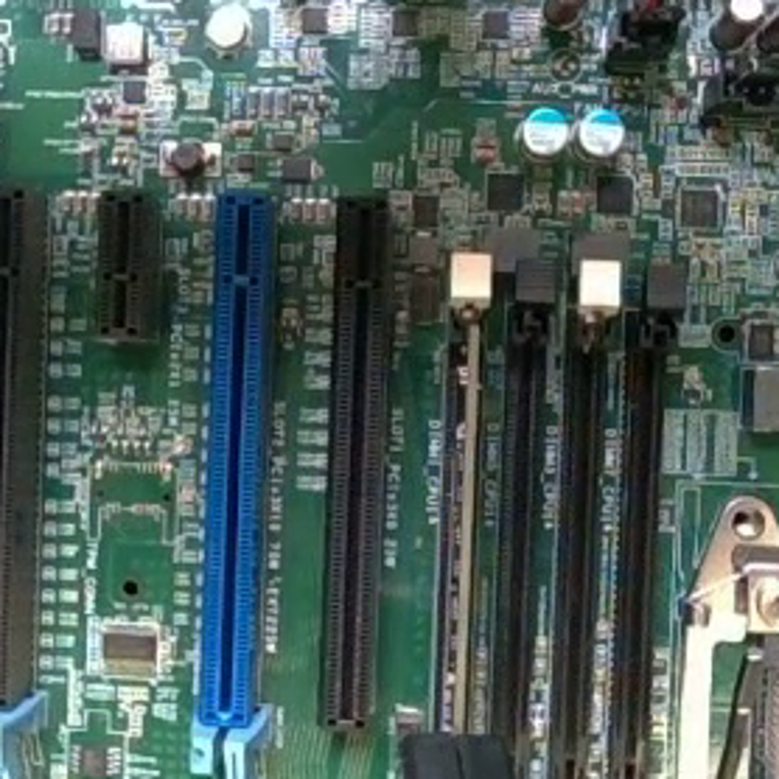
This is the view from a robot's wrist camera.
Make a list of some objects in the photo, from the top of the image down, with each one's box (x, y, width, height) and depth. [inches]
1. cylindrical capacitor: [516, 106, 56, 57], 7.2 in
2. blue PCIe slot: [196, 191, 81, 538], 7.4 in
3. black PCIe slot: [319, 196, 73, 533], 7.4 in

